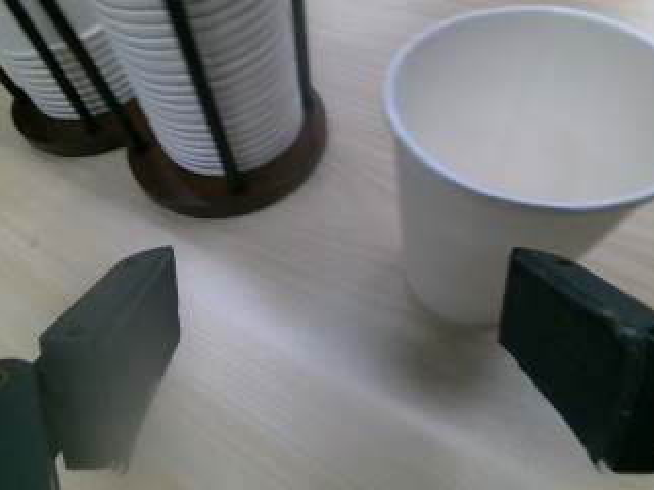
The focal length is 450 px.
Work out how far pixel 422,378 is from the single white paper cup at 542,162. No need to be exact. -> About 89 mm apart.
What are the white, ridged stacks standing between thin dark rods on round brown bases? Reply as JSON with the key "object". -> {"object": "stacked cups"}
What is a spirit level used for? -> A spirit level is used to check whether a surface is perfectly horizontal or vertical.
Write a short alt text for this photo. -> A white cup stands between two dark gripper fingers on a pale wooden surface, with stacked cups in holders behind.
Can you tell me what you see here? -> I see my two dark gripper fingers over a light wood-grain surface, an empty white cup near the right one, and stacks of white cups in dark holders at the upper left.
